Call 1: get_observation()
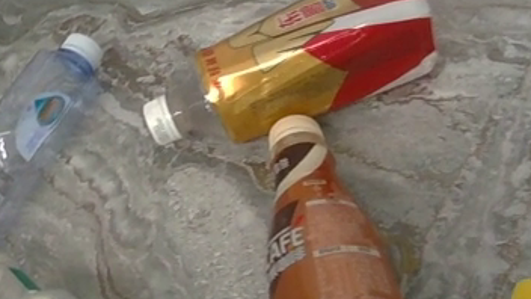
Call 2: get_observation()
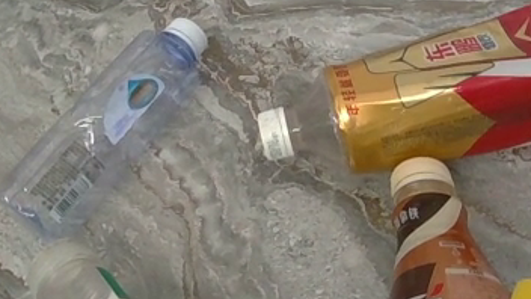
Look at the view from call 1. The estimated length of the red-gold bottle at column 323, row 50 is 18.2cm.
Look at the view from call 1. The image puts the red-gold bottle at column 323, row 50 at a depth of 34.0cm.
